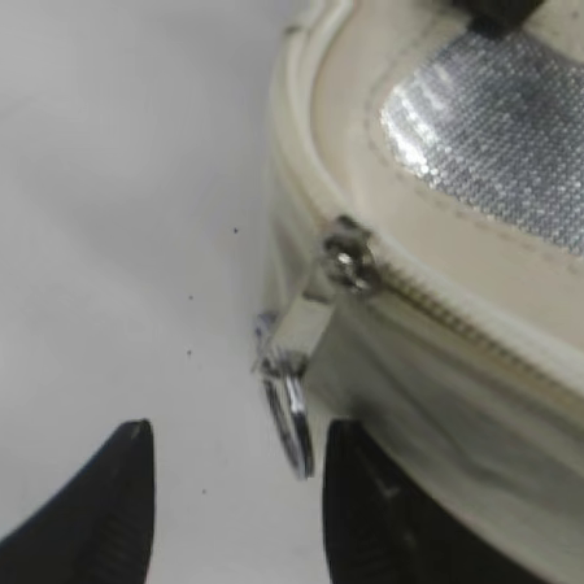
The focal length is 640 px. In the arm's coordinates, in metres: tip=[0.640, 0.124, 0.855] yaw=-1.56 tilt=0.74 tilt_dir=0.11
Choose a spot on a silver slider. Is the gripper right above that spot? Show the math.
Silver slider: pixel (348, 260)
Going straight down, the gripper lands at: (260, 503)
Offset right in the picture ≈ 0.018 m
Offset up in the picture ≈ 0.028 m
Picture right, in the arm's axes = (cos(yaw), sin(yaw)) = (cos(-1.56), sin(-1.56)) = (0.011, -1.000)
Picture up, in the arm's axes = (-sin(yaw), cos(yaw)) = (1.000, 0.011)
Move = offset right · picture right + offset up · picture up = 0.018 · (0.011, -1.000) + 0.028 · (1.000, 0.011) = (0.028, -0.018) m
New position = tip + move = (0.640, 0.124) + (0.028, -0.018) = (0.668, 0.106) m
Length of the move = √(0.028² + (-0.018)²) = 0.033 m
Lined up (within 0.02 m)? 0.033 ≥ 0.02, so no
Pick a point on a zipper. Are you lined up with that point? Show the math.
Zipper: pixel (458, 326)
Going straight down, the gripper lands at: (260, 503)
Offset right in the picture ≈ 0.032 m
Offset up in the picture ≈ 0.017 m
Picture right, in the arm's axes = (cos(yaw), sin(yaw)) = (cos(-1.56), sin(-1.56)) = (0.011, -1.000)
Picture up, in the arm's axes = (-sin(yaw), cos(yaw)) = (1.000, 0.011)
Move = offset right · picture right + offset up · picture up = 0.032 · (0.011, -1.000) + 0.017 · (1.000, 0.011) = (0.017, -0.032) m
New position = tip + move = (0.640, 0.124) + (0.017, -0.032) = (0.657, 0.092) m
Length of the move = √(0.017² + (-0.032)²) = 0.036 m
Lined up (within 0.02 m)? 0.036 ≥ 0.02, so no
